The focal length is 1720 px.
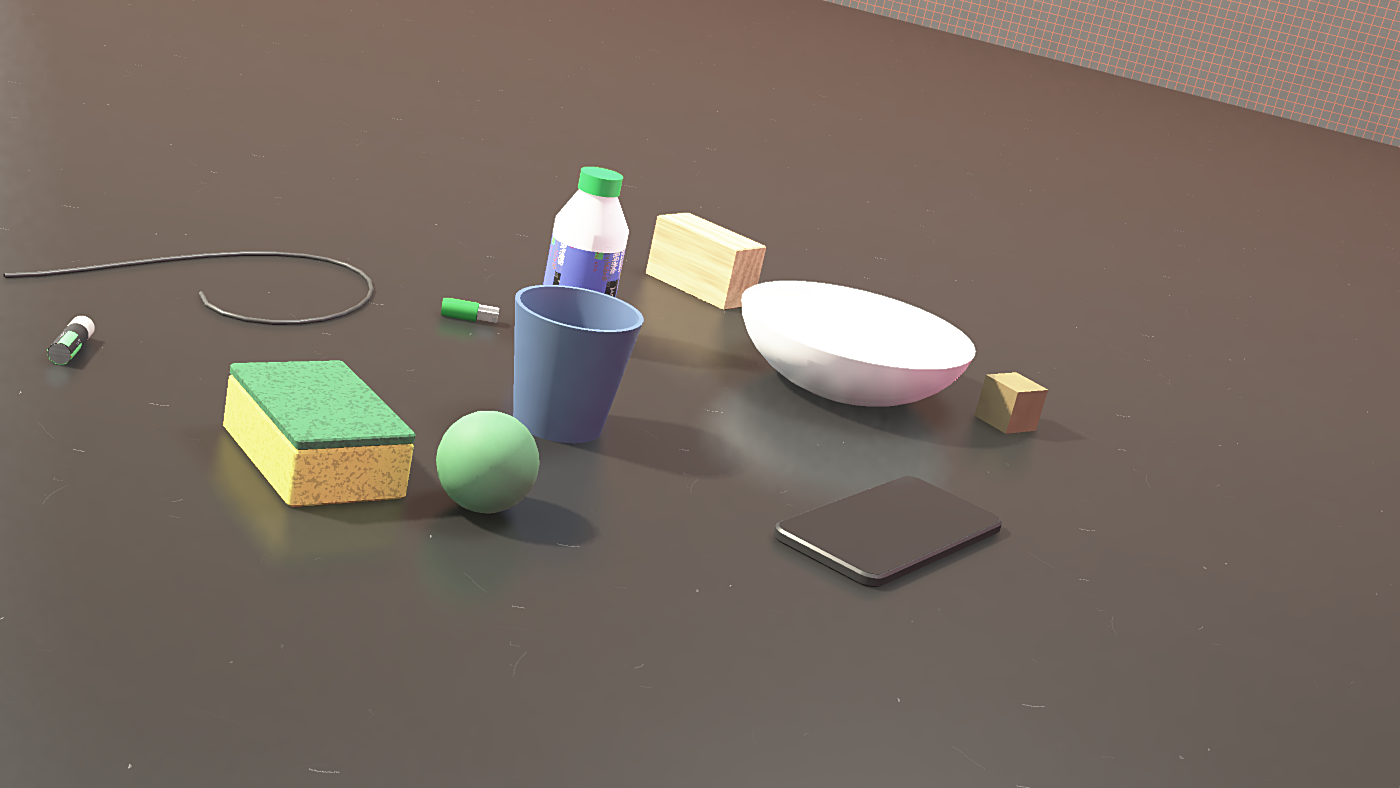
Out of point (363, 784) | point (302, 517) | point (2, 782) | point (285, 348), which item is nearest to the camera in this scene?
point (2, 782)

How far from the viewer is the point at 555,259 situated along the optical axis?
1.227 m

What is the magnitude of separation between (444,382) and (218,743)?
448mm

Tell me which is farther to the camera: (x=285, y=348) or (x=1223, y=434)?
(x=1223, y=434)

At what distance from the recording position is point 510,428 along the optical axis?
36.91 inches

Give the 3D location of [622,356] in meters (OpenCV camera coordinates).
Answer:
(-0.048, -0.023, 1.062)

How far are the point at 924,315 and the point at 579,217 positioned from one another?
11.49 inches

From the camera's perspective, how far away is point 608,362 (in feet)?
3.460

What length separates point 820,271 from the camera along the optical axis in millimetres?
1570

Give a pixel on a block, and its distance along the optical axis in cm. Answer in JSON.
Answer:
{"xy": [704, 259], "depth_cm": 140.3}

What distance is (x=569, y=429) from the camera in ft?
3.511

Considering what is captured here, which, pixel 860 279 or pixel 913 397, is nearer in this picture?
pixel 913 397

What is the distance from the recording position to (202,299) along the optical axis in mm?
1171

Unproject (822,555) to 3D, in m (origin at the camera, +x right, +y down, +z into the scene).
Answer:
(0.070, 0.092, 0.984)

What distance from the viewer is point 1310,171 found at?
271.6cm

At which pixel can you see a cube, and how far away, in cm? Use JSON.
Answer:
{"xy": [1011, 402], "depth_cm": 125.6}

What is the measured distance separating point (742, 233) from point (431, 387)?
585 millimetres

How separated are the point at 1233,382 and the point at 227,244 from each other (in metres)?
0.859

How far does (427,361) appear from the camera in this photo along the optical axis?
115.6 cm
